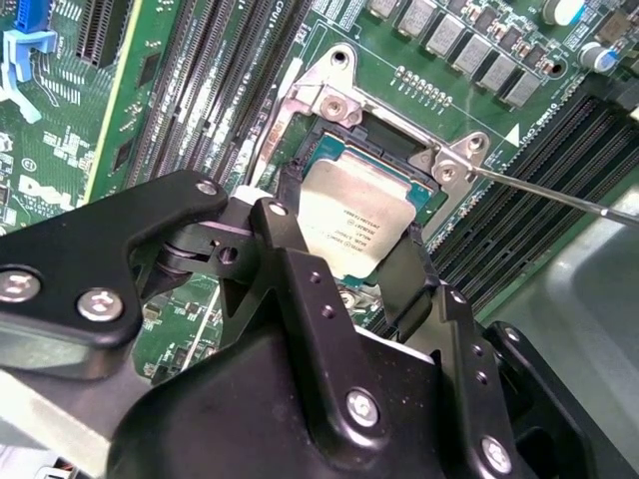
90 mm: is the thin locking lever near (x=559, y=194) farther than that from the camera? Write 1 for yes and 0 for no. 1
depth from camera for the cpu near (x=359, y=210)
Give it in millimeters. 143
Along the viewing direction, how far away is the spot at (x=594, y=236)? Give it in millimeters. 158
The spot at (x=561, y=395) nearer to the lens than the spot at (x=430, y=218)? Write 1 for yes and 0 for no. 1
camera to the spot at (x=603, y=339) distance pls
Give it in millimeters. 139
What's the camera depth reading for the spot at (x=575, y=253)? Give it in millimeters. 163
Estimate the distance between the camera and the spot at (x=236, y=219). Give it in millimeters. 109
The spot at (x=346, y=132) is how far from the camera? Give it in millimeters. 134
